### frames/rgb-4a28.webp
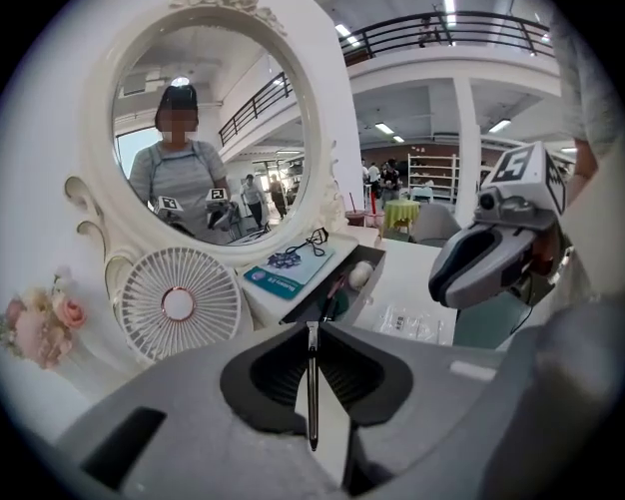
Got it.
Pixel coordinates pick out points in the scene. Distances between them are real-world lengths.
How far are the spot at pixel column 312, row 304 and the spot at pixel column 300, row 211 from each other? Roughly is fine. Close to 25 cm.
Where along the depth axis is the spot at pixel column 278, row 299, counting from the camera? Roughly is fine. It's about 20 cm away.
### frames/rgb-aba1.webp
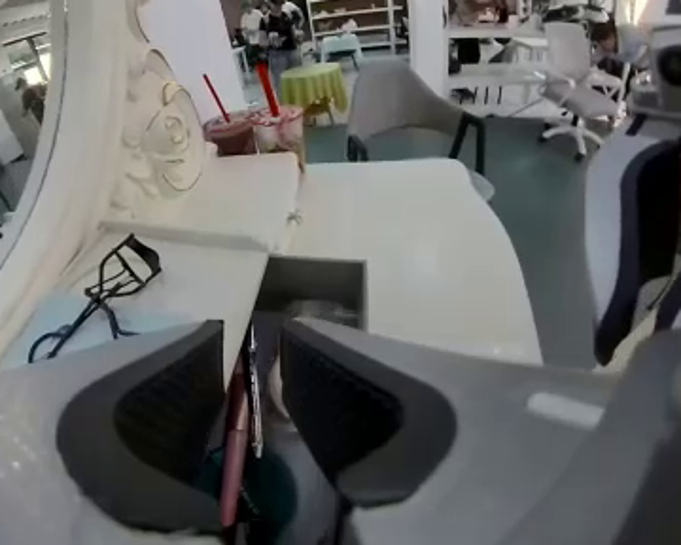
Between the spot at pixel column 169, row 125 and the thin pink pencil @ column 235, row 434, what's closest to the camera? The thin pink pencil @ column 235, row 434, I think.
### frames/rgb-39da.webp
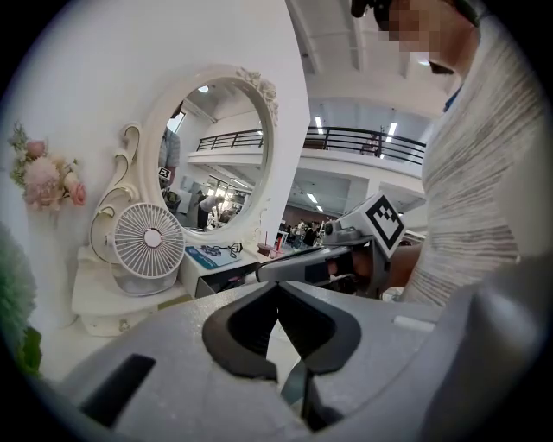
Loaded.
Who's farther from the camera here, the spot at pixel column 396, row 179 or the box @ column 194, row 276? The spot at pixel column 396, row 179 is more distant.
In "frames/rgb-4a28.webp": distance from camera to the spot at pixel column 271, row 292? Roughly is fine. Depth: 22 cm.
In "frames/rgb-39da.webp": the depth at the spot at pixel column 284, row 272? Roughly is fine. I'd say 13 cm.
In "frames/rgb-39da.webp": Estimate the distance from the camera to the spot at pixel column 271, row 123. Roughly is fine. 53 cm.
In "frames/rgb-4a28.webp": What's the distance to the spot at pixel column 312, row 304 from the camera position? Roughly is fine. Its depth is about 27 cm.
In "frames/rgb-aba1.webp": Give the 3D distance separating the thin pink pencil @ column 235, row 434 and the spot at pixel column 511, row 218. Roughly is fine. Best guess: 192 cm.
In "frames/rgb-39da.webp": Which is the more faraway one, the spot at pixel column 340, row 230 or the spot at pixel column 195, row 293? Looks like the spot at pixel column 195, row 293.
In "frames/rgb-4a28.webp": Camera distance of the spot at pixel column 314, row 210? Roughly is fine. About 42 cm.
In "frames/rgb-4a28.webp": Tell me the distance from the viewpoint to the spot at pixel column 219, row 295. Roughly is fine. 17 cm or so.
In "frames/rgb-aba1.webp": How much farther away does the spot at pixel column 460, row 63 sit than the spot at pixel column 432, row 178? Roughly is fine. Around 187 cm deeper.
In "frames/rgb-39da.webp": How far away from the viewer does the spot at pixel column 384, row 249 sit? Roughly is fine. It's about 11 cm away.
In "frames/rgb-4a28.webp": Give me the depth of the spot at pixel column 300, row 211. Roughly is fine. Somewhere near 40 cm.
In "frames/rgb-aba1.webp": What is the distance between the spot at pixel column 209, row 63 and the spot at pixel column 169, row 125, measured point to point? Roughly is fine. Straight line: 22 cm.
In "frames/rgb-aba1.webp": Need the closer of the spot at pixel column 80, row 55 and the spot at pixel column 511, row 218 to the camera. Closer: the spot at pixel column 80, row 55
